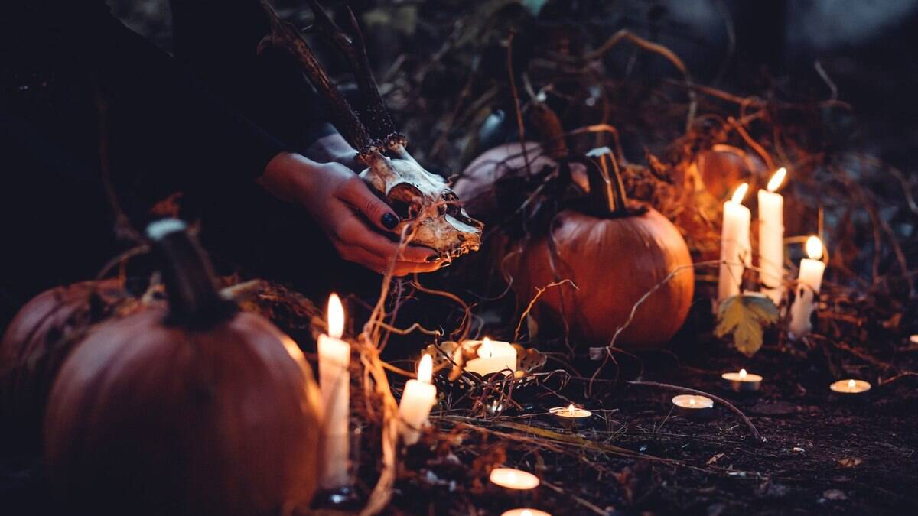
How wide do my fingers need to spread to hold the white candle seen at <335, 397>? 0.9 in
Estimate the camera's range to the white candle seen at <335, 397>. 36.8 in
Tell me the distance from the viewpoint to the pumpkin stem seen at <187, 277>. 34.7 in
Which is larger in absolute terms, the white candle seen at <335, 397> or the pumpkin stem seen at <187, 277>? The white candle
